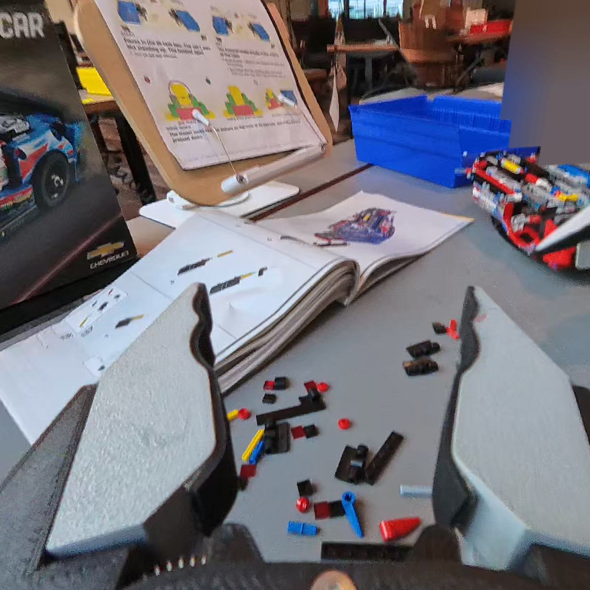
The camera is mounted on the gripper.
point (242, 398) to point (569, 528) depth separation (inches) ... 9
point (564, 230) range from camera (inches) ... 10
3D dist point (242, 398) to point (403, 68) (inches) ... 152
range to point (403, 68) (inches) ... 136
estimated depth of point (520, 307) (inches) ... 14
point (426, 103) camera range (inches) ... 34
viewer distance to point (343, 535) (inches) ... 8
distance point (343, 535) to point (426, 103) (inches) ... 36
